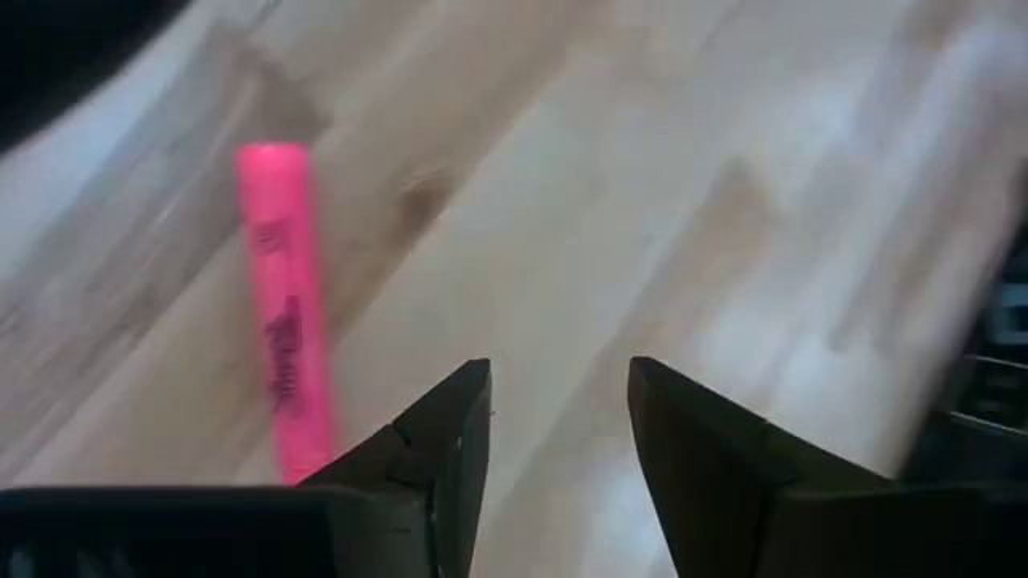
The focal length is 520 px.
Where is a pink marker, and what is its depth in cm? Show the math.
Location: (273, 162)
Opposite edges: (261, 315), (320, 309)
Apparent span = sqrt((320 - 261)**2 + (315 - 309)**2) = 59 px
True span ~ 1.6 cm
Depth = focal length * true span / apparent span = 520 * 1.6 / 59 = 14.1 cm
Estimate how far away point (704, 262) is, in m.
0.236
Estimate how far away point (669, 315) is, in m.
0.229
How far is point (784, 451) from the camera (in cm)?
6.6
